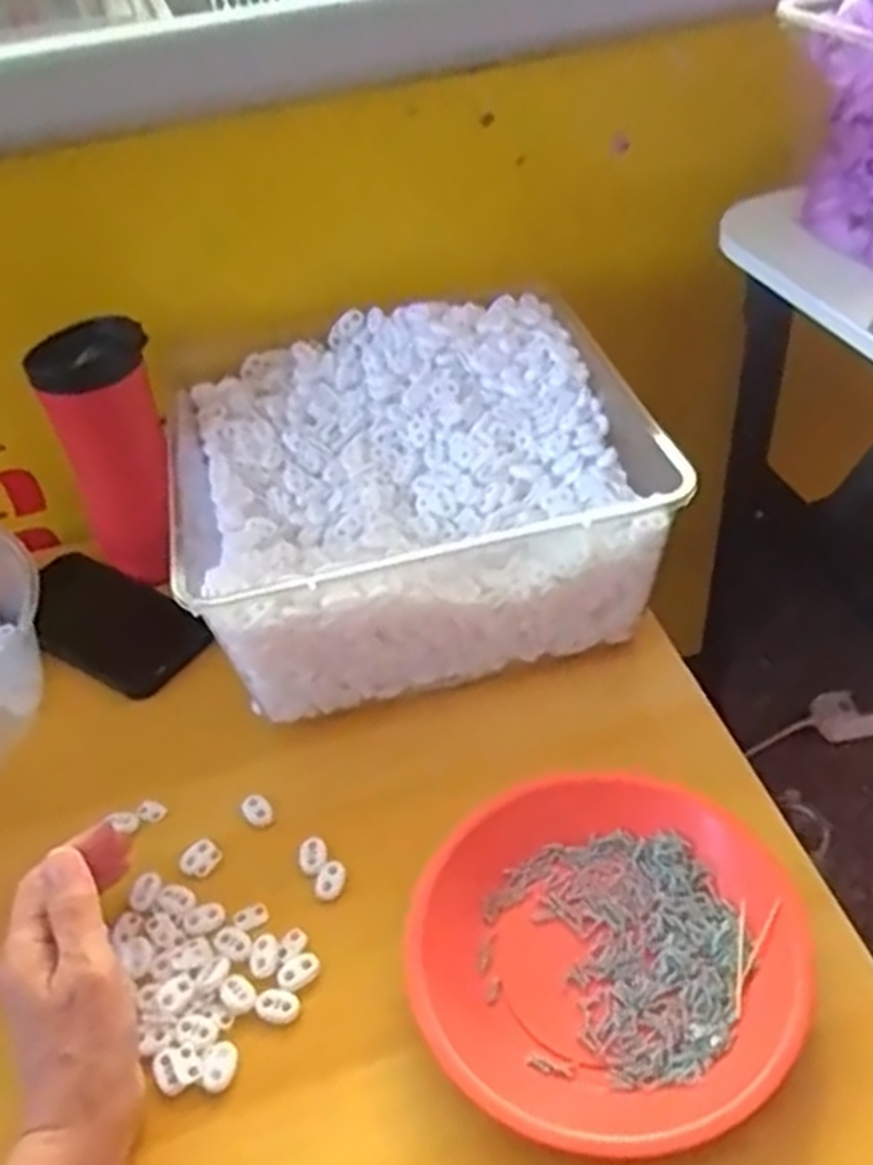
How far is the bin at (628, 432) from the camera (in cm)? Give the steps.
Opposite edges: (171, 593), (678, 445)
Actual span ≈ 37.1 cm
Apparent span = √((678 - 171)² + (593 - 445)²) = 528 px
Focal length ≈ 960 px
Depth = focal length · actual span / apparent span = 960 · 37.1 / 528 = 67.5 cm
